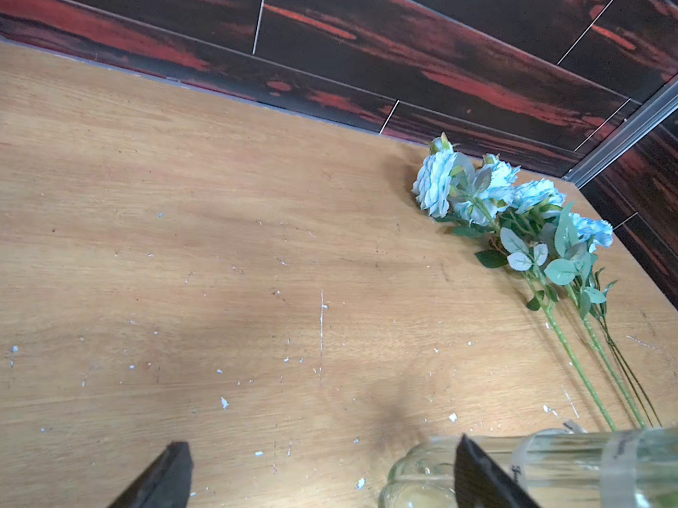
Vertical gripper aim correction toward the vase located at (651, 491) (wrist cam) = down
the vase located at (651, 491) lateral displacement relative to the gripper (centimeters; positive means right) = 10.6
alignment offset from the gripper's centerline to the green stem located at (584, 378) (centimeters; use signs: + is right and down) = 30.1, 17.4
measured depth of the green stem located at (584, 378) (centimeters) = 36.1
